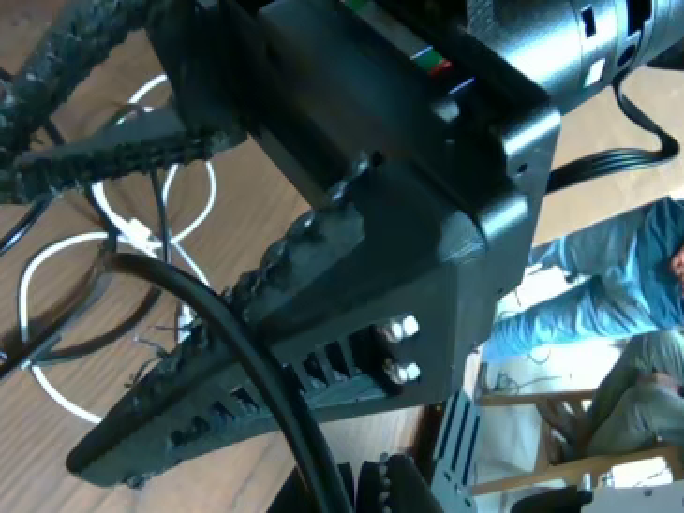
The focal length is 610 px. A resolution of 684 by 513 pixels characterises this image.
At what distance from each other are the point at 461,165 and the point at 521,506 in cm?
36.0

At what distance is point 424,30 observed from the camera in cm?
11.5

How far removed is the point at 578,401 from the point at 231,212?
6.474 feet

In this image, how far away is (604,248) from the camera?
5.845 feet

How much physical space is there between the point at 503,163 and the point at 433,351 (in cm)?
3.9

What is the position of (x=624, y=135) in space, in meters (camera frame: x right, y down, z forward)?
(0.354, -0.151, 0.755)

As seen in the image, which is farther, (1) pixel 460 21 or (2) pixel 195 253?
(2) pixel 195 253

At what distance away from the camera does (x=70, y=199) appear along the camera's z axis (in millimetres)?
354

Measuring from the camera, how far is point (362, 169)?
0.321 ft

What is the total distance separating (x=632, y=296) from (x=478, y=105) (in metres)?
1.84

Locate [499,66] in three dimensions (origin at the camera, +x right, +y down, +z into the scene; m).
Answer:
(0.027, -0.033, 0.106)

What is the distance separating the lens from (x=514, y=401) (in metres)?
2.21

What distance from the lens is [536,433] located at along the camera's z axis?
6.976ft

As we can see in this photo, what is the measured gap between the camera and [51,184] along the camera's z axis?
0.549 feet

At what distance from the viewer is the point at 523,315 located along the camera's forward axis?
206.3 centimetres

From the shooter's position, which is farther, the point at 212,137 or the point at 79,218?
the point at 79,218

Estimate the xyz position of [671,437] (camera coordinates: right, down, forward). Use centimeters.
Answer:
(95.3, 52.2, 171.1)

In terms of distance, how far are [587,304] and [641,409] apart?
1.155ft

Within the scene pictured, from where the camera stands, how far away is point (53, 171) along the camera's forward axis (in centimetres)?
16.6

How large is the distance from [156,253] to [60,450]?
133mm

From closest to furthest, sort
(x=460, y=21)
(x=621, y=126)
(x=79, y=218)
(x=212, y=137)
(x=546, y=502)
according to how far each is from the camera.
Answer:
(x=460, y=21) → (x=212, y=137) → (x=79, y=218) → (x=546, y=502) → (x=621, y=126)

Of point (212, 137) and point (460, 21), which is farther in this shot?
point (212, 137)

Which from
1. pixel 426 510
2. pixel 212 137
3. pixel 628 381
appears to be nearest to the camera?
pixel 426 510
